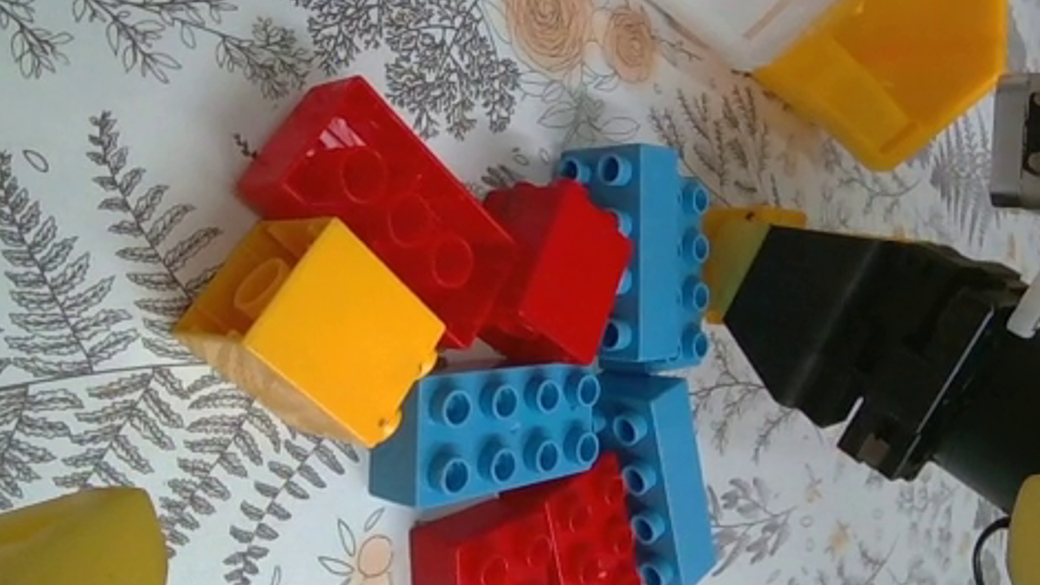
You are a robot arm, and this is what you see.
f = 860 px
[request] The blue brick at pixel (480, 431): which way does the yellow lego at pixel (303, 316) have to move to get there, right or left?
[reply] Right
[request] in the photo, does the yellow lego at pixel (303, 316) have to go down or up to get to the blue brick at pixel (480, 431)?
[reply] Down
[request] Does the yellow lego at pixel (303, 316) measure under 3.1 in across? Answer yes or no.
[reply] Yes
